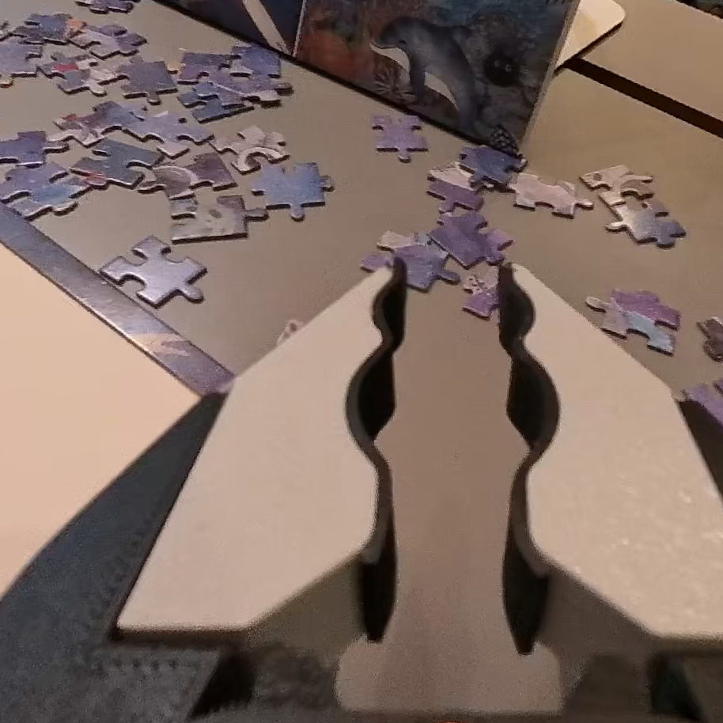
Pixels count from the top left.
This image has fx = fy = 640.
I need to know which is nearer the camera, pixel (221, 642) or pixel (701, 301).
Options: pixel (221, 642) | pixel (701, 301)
pixel (221, 642)
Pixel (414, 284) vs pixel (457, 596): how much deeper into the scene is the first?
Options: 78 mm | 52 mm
78 mm
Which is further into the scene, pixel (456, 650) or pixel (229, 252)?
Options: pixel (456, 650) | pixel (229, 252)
pixel (229, 252)
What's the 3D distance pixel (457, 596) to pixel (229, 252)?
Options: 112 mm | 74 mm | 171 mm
171 mm
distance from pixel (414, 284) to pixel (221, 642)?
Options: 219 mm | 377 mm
219 mm
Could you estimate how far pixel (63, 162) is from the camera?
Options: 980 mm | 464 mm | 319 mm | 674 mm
319 mm
